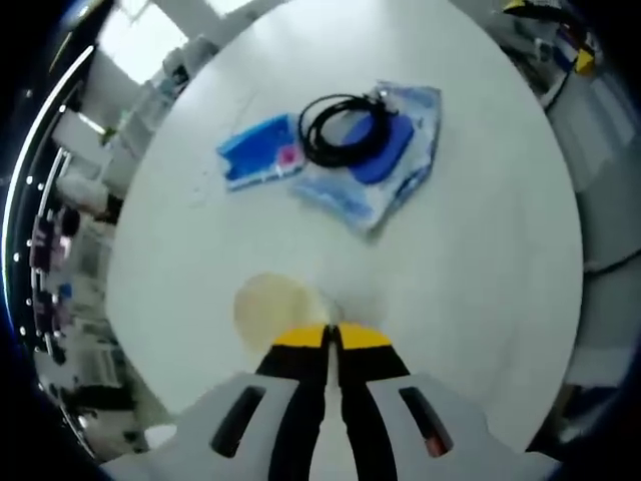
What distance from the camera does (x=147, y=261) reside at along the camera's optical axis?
33.9 centimetres

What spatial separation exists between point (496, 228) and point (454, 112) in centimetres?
16.7

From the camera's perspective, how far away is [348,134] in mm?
239

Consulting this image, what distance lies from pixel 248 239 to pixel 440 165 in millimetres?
247

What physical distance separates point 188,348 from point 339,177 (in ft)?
1.098

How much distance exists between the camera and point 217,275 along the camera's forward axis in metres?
0.260

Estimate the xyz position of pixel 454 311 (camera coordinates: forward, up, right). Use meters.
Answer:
(0.165, -0.071, 0.117)

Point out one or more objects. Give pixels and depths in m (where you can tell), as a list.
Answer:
- table (481,252): 0.170 m
- clear cup (272,306)

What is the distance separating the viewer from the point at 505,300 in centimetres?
14.8

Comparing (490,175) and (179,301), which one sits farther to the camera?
(179,301)

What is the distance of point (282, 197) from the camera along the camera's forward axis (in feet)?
0.848

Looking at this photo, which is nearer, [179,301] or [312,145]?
[312,145]

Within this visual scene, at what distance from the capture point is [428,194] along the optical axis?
203mm

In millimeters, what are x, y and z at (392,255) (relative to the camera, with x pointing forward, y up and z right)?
(199, -19, 61)

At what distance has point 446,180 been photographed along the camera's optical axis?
200 millimetres

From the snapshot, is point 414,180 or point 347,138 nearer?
point 414,180

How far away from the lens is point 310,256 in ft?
0.739

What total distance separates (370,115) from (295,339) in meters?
0.254
